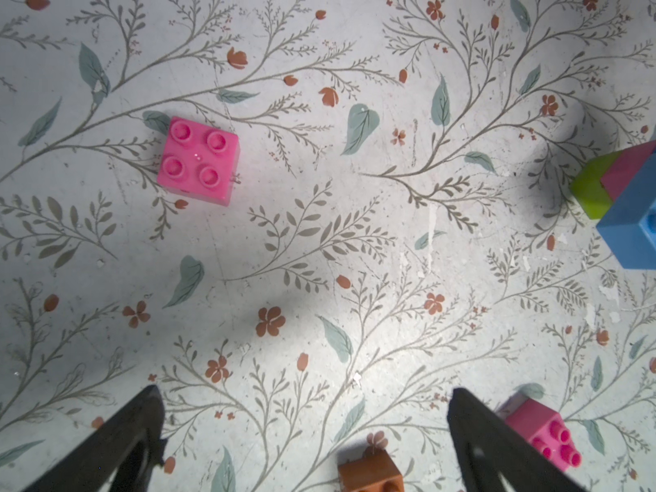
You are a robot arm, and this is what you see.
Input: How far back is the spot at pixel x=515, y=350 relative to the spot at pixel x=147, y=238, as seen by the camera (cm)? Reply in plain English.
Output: Around 6 cm deeper.
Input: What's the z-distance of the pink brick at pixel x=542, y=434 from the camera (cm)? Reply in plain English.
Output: 18 cm or so.
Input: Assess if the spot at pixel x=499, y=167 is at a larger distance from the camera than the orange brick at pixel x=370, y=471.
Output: Yes.
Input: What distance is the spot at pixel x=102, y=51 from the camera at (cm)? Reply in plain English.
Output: About 14 cm.
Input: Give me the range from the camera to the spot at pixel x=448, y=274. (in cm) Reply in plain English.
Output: Its depth is about 18 cm.
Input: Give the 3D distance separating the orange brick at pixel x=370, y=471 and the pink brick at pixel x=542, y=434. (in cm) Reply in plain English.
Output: approx 11 cm
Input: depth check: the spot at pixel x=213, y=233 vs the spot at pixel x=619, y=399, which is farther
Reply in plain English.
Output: The farther one is the spot at pixel x=619, y=399.
